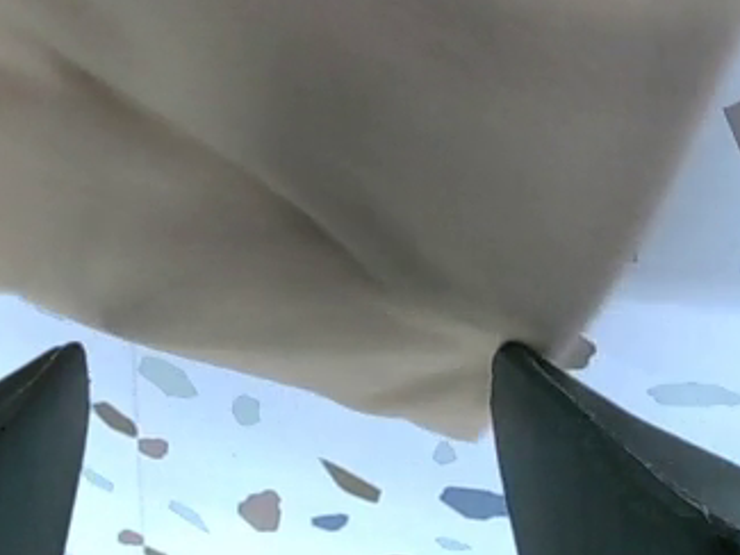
how far is the tan cloth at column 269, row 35 away from the gripper tips
Measure in centimetres. Approx. 5.5cm.
